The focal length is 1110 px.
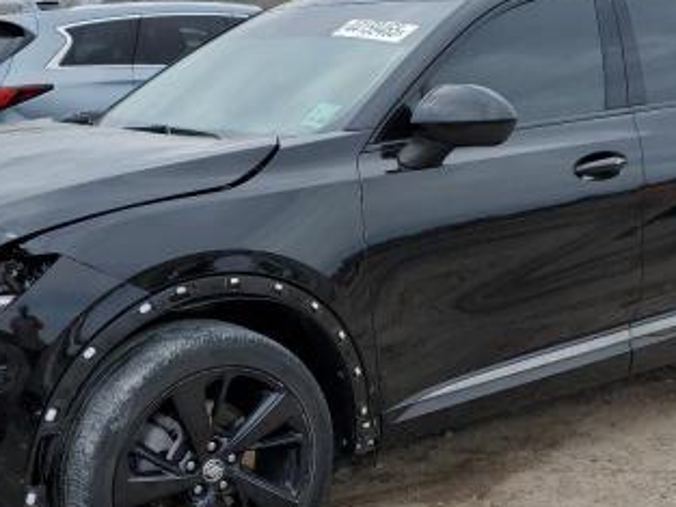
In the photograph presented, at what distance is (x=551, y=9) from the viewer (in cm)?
386

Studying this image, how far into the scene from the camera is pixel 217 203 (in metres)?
2.95

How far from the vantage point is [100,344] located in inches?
107

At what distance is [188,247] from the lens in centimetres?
286

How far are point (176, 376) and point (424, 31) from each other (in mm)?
1442

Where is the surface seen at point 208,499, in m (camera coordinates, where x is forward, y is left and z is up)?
(2.92, 0.35, -0.66)

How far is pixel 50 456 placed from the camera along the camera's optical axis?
269 cm

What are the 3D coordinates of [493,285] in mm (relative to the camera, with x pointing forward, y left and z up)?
(3485, -489, -103)

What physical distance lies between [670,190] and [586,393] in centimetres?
120

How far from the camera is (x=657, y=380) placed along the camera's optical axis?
501 centimetres

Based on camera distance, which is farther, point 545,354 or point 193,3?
point 193,3

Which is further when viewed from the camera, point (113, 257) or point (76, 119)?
point (76, 119)

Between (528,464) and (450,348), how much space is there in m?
0.85

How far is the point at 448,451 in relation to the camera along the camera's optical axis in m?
4.18

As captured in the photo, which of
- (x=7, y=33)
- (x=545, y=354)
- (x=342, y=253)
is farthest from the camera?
(x=7, y=33)

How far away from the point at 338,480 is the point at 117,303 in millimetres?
1494

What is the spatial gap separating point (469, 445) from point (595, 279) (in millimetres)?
879

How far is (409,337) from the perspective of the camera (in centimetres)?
332

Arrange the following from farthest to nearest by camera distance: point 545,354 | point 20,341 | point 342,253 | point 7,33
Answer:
point 7,33, point 545,354, point 342,253, point 20,341

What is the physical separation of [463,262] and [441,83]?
57 cm

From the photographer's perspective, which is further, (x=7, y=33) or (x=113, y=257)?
(x=7, y=33)

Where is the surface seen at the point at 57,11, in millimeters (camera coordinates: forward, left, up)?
(8562, 2167, 1863)

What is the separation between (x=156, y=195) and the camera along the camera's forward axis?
289 centimetres
